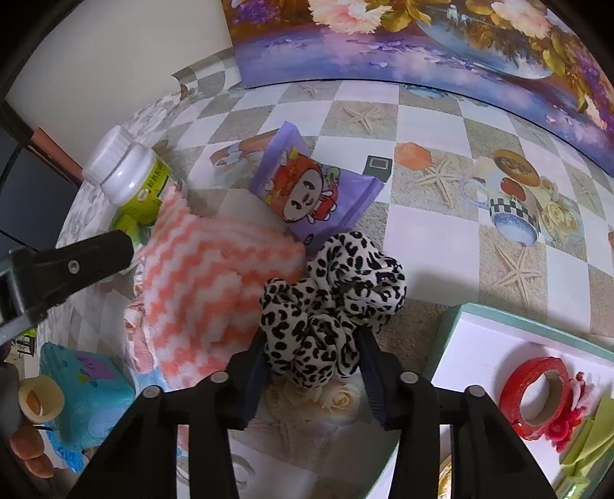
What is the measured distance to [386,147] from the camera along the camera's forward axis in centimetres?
16.2

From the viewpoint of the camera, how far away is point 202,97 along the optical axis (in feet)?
0.917

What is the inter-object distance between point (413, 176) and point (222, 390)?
17.1cm

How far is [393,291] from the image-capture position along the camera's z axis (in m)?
0.112

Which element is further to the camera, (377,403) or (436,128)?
(436,128)

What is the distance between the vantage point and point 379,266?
0.376ft

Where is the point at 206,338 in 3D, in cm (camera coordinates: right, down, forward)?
(-5.3, 3.4, 10.7)

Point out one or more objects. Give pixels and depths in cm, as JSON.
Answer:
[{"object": "teal-edged white tray", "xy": [480, 346], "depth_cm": 10.5}, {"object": "pink-and-white zigzag fleece towel", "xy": [215, 292], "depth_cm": 11.2}, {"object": "checked tablecloth", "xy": [434, 230], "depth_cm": 13.5}]

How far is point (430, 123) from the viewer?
0.529ft

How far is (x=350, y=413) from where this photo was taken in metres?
0.115

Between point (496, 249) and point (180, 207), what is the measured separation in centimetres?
21.4

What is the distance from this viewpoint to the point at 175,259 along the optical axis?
0.122 m

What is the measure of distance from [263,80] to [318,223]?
0.251m

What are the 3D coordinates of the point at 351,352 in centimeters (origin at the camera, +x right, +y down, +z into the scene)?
(1.9, 3.8, 10.5)

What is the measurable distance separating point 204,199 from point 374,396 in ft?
0.646

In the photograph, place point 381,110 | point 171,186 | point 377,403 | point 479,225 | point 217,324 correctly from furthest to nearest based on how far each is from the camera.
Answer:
1. point 381,110
2. point 171,186
3. point 479,225
4. point 217,324
5. point 377,403

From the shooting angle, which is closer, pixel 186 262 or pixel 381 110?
pixel 186 262

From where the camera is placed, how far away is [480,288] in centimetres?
11.8
